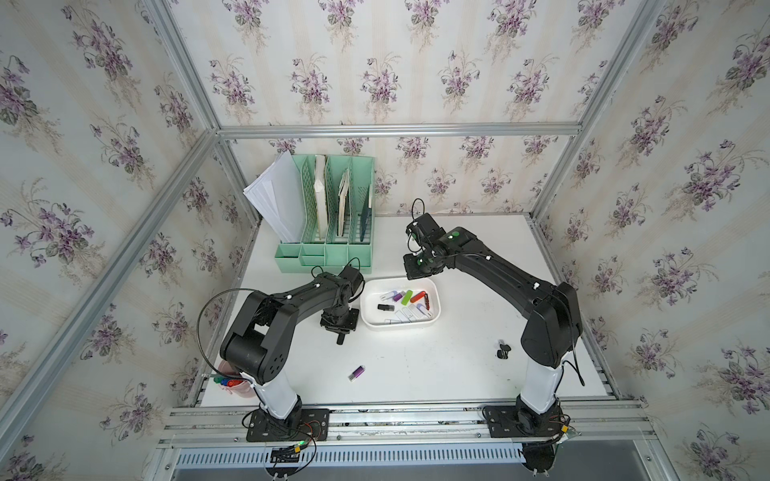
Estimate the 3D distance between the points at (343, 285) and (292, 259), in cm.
37.5
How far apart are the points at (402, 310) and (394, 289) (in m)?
0.08
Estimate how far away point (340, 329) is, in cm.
81.8
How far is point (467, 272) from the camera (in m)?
0.60
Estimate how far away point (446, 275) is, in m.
0.97
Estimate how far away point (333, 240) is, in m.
1.16
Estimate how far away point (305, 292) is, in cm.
58.2
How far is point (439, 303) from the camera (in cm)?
90.3
